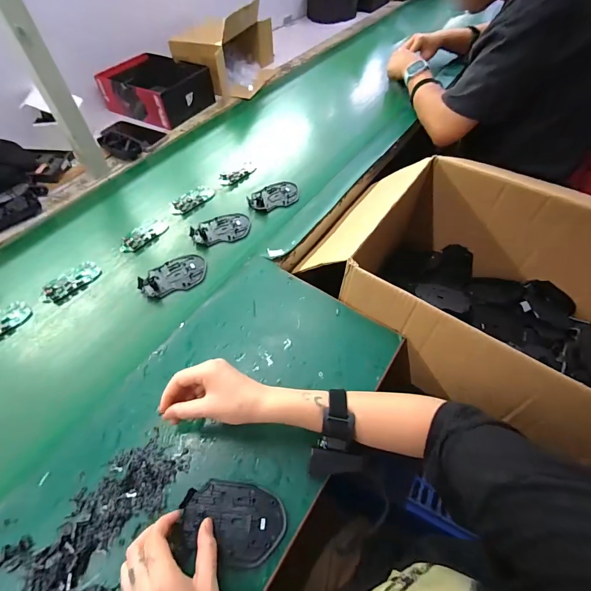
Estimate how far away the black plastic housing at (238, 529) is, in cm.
37.6
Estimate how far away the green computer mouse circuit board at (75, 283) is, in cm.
57.3
